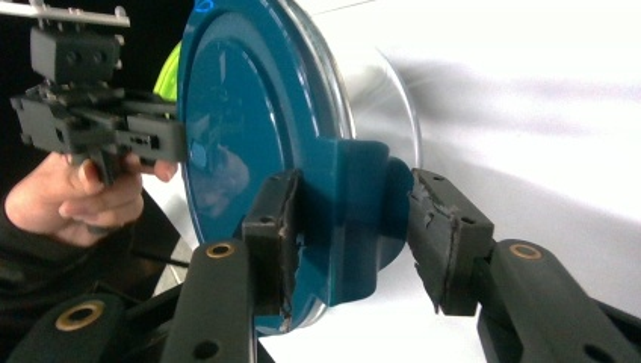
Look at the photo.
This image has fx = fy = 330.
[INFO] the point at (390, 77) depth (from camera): 20.7 cm
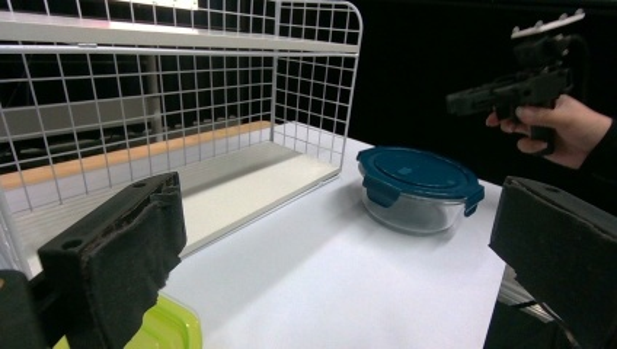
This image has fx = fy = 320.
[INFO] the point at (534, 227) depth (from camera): 8.2 cm
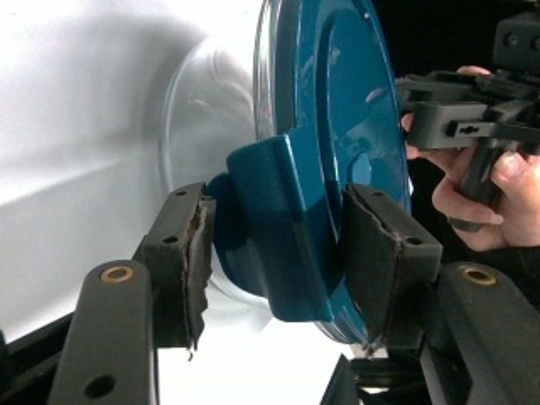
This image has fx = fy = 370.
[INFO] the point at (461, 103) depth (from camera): 20.3 cm
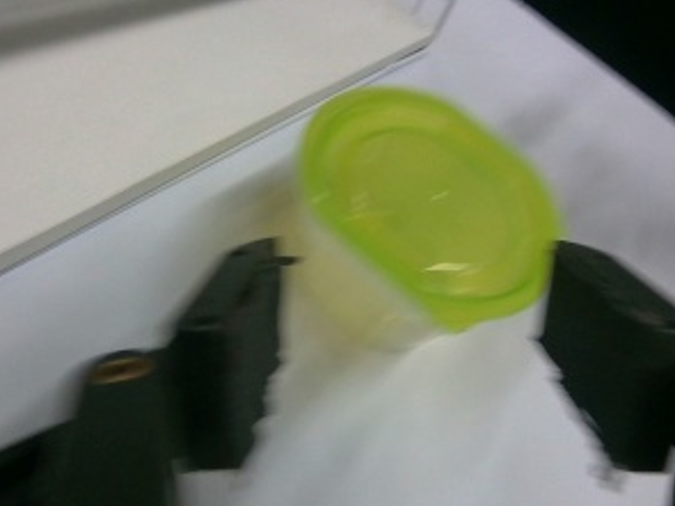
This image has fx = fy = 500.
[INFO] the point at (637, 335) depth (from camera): 7.3 cm
